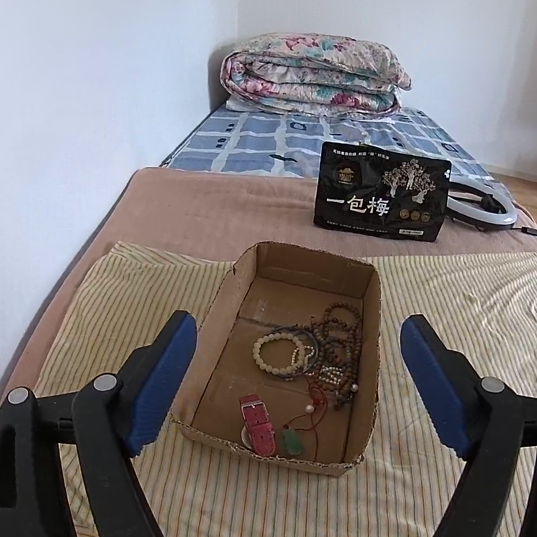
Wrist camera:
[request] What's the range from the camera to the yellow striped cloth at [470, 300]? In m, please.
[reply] 0.448 meters
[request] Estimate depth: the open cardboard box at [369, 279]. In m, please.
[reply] 0.412 meters
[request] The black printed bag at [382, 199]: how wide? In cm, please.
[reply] 15.0 centimeters
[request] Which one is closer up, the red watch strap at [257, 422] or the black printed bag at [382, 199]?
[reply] The red watch strap
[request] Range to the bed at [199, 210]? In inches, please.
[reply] 23.2 inches
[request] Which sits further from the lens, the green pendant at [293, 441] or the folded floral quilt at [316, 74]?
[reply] The folded floral quilt
